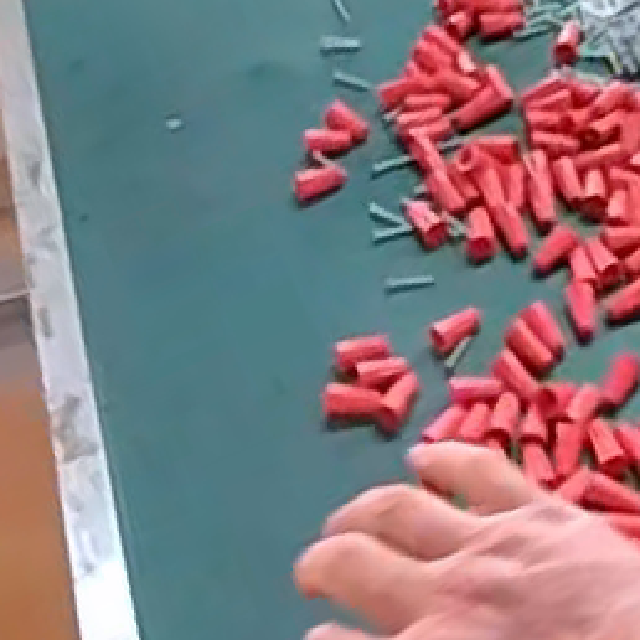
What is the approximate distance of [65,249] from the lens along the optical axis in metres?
0.704

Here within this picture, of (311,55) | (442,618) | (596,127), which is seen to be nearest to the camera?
(442,618)

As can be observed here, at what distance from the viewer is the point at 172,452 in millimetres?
610

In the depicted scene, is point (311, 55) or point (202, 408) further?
point (311, 55)

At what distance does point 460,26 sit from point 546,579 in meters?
0.380

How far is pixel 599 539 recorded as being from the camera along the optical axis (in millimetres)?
449

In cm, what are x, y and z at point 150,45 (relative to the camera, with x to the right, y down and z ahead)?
(-9.0, -14.6, 79.0)

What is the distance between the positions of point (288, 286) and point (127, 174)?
11.8cm

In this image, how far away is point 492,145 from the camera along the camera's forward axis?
2.234 ft

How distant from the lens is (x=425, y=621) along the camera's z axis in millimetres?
443

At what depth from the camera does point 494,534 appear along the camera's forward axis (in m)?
0.456

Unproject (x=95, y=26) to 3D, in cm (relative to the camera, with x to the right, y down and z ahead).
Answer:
(-12.1, -16.0, 81.1)

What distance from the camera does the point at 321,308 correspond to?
647mm

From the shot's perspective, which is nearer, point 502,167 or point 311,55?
point 502,167

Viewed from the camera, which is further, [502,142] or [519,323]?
[502,142]

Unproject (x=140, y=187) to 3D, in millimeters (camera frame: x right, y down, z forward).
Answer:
(-86, -64, 720)

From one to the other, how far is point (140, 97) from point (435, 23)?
15.7 cm

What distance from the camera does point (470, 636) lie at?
1.421 ft

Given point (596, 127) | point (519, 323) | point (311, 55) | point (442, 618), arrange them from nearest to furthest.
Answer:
point (442, 618), point (519, 323), point (596, 127), point (311, 55)

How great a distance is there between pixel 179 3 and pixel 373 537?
425mm

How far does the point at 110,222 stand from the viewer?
2.334ft

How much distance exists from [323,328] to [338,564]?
180 mm

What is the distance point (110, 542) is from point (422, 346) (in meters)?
0.151
